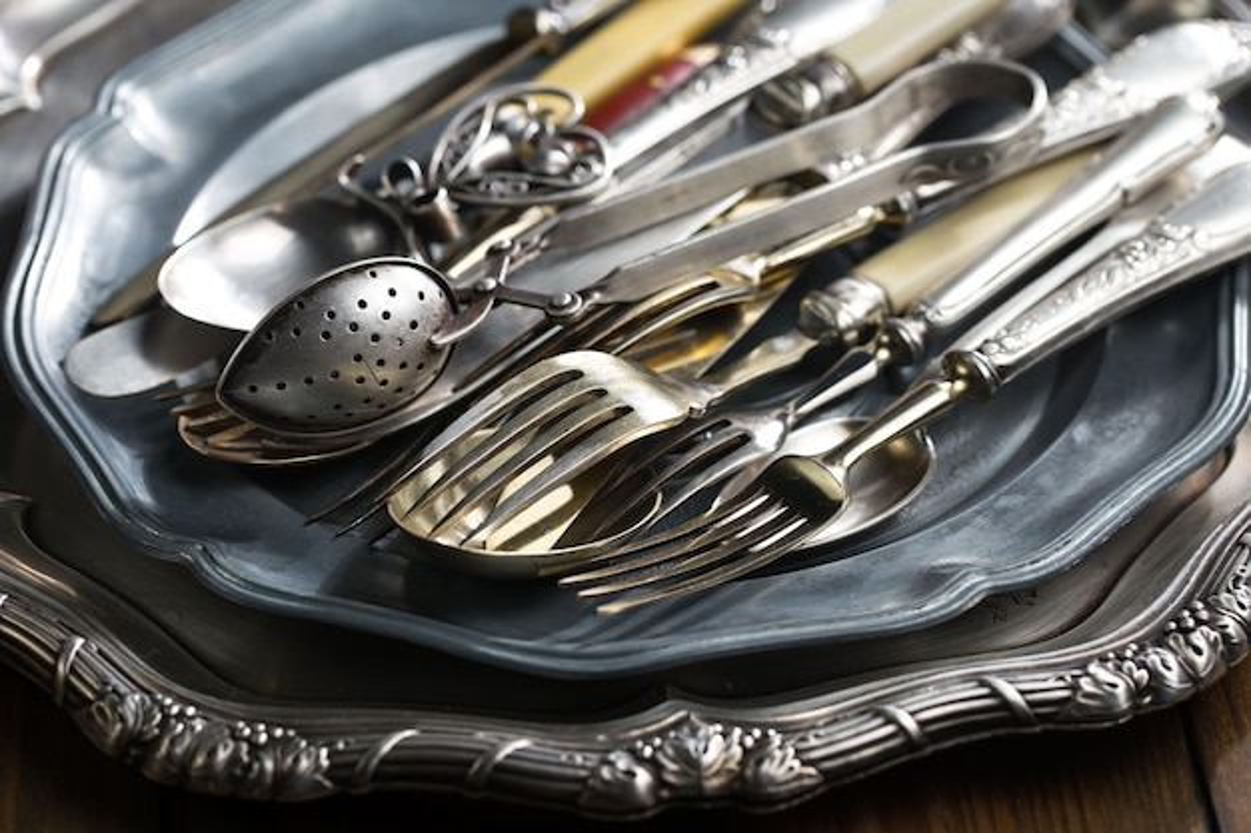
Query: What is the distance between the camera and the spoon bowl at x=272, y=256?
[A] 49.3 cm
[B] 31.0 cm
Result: [A]
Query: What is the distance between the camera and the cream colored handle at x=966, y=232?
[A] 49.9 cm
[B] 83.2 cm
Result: [A]
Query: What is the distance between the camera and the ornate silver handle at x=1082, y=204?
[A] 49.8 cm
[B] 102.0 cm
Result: [A]
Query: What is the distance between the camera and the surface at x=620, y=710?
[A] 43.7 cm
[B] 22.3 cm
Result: [A]
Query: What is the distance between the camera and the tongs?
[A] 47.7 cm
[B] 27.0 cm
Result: [A]
